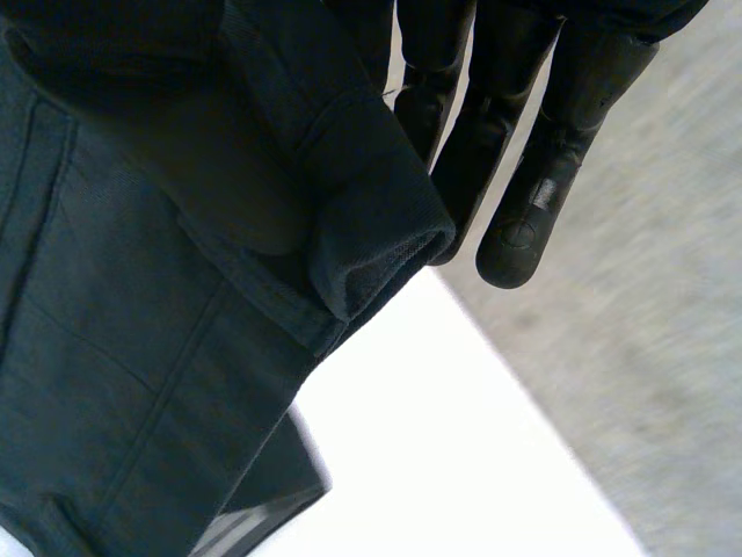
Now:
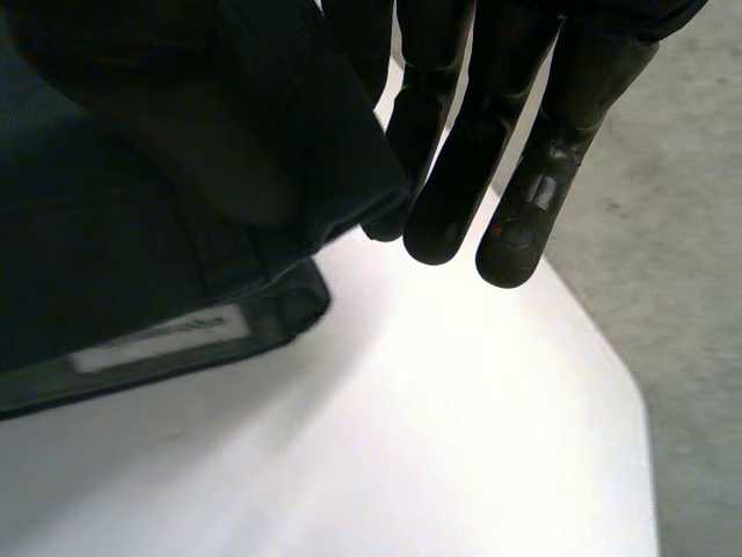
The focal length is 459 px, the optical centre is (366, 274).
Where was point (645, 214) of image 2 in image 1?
[676, 439]
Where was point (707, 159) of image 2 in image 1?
[729, 396]
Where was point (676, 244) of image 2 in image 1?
[713, 473]
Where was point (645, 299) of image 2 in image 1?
[690, 527]
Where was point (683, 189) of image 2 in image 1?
[710, 421]
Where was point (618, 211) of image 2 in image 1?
[649, 433]
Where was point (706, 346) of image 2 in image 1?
out of view
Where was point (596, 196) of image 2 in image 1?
[626, 416]
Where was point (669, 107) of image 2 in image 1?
[684, 345]
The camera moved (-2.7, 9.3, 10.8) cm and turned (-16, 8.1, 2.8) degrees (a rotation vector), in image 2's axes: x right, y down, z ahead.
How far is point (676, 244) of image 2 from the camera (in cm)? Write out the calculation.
Match in image 1: (713, 473)
Lens distortion: small
Without the rotation = (713, 473) rotated by (16, -8.1, -2.8) degrees = (607, 311)
Parallax in x = 607 - 676 = -69 px
Pixels from centre = 607 - 366 = 241 px
Depth = (focal length * move right - pixels from centre * move ahead) / parallax = (459 * (-2.7) - 241 * 10.8) / (-69) = (-1239.3 - 2602.8) / (-69) = -3842.1 / (-69) = 55.7 cm
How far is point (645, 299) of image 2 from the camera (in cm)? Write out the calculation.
Match in image 1: (690, 527)
Lens distortion: small
Without the rotation = (690, 527) rotated by (16, -8.1, -2.8) degrees = (584, 355)
Parallax in x = 584 - 645 = -61 px
Pixels from centre = 584 - 366 = 218 px
Depth = (focal length * move right - pixels from centre * move ahead) / parallax = (459 * (-2.7) - 218 * 10.8) / (-61) = (-1239.3 - 2354.4) / (-61) = -3593.7 / (-61) = 58.9 cm
